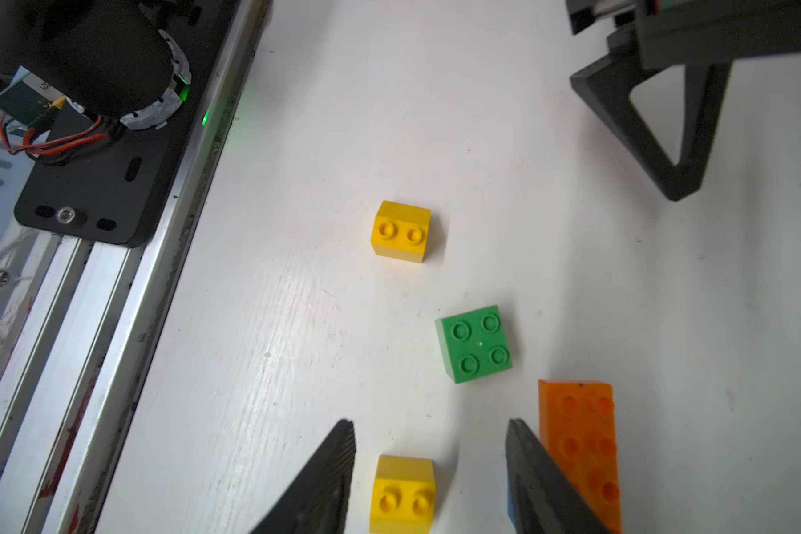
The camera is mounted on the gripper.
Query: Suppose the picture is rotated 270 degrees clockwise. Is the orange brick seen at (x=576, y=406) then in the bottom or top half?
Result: Top.
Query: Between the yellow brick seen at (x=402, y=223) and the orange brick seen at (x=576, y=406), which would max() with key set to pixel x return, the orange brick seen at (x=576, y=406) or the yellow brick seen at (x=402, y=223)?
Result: The orange brick.
